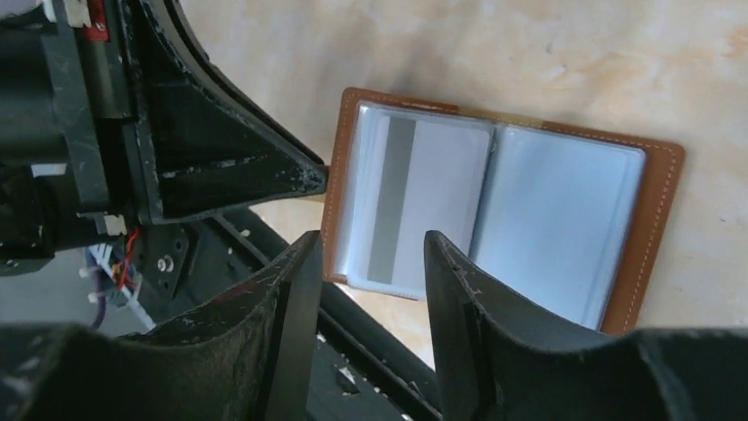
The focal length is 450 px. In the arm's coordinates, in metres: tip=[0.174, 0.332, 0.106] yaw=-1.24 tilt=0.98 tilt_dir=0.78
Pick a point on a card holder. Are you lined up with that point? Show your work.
Card holder: at (661, 154)
Going straight down, the gripper lands at: (461, 217)
Offset right in the picture ≈ 0.082 m
Offset up in the picture ≈ 0.030 m
Picture right, in the arm's axes = (cos(yaw), sin(yaw)) = (cos(-1.24), sin(-1.24)) = (0.325, -0.946)
Picture up, in the arm's axes = (-sin(yaw), cos(yaw)) = (0.946, 0.325)
Move = offset right * picture right + offset up * picture up = 0.082 * (0.325, -0.946) + 0.030 * (0.946, 0.325) = (0.055, -0.068) m
New position = tip + move = (0.174, 0.332) + (0.055, -0.068) = (0.229, 0.264) m
Length of the move = sqrt(0.055^2 + (-0.068)^2) = 0.087 m
Lined up (within 0.02 m)? 0.087 >= 0.02, so no
